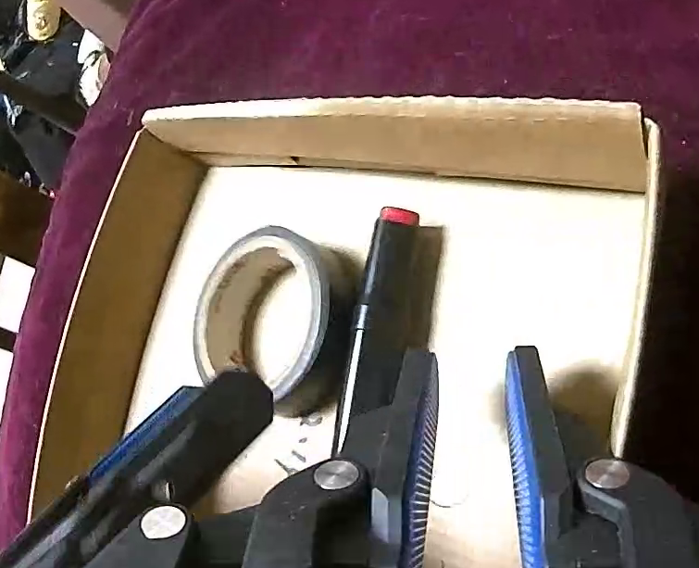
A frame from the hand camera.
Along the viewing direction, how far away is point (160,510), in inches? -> about 3.1 inches
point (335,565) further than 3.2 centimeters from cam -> yep
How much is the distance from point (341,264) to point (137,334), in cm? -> about 11.4 centimeters
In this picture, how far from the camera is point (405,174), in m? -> about 0.177 meters
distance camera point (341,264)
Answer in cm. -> about 17.9 centimeters
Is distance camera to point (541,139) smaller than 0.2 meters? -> yep
